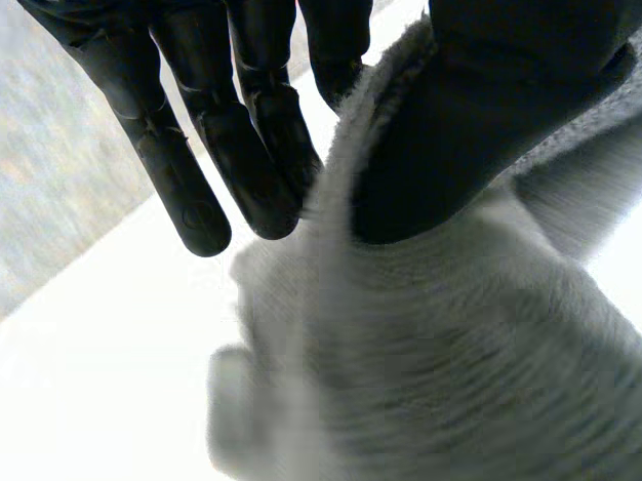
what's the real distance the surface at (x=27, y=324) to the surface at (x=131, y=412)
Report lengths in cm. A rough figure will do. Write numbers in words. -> thirty-two centimetres
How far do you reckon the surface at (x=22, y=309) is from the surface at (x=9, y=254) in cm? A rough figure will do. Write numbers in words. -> eight centimetres
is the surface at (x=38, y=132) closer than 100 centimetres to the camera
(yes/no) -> yes
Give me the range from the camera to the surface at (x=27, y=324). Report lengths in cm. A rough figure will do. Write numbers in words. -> fifty-one centimetres
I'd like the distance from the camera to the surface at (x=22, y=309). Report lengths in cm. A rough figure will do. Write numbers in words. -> fifty-six centimetres
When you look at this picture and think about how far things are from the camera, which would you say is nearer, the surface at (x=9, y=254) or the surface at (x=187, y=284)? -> the surface at (x=187, y=284)
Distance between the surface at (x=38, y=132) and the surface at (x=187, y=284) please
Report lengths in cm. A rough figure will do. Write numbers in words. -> thirty-five centimetres
